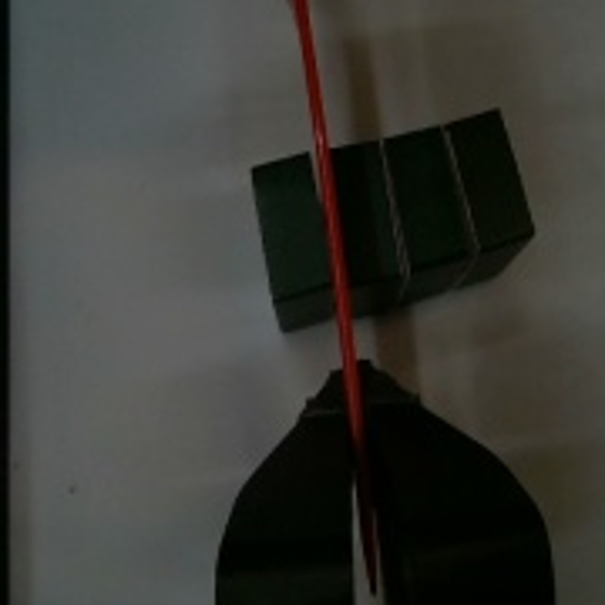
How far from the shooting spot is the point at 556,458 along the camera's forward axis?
0.574 feet

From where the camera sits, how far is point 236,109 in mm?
205

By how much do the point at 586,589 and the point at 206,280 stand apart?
0.16 metres

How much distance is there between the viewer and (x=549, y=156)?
196 millimetres

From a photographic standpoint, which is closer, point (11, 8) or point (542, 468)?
point (542, 468)

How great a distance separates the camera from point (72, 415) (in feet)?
0.61

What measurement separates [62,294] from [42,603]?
80 mm

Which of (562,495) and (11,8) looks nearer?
(562,495)

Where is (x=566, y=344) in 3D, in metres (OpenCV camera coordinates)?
(0.097, 0.012, 0.183)

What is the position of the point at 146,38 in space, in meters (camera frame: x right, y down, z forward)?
(-0.062, -0.079, 0.213)

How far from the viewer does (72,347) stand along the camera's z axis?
0.19m

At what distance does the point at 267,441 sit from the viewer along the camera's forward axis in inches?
7.18

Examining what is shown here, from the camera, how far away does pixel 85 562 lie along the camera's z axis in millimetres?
178

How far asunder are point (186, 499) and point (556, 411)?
13.2 cm

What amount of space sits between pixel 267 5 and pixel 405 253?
110 mm

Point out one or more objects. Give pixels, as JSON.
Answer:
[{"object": "roll", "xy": [320, 199]}]

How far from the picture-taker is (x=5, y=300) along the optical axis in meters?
0.20
